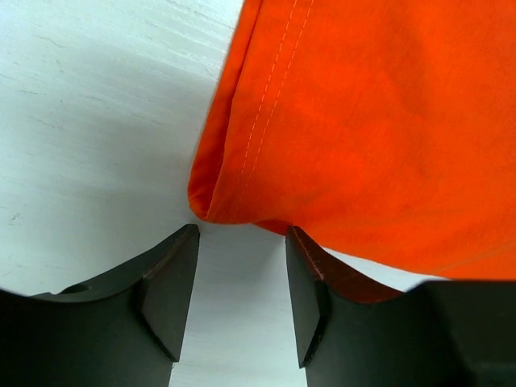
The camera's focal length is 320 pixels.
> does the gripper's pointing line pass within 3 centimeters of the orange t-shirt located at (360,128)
No.
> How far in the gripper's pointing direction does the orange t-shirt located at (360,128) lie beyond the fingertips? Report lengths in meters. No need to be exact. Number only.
0.03
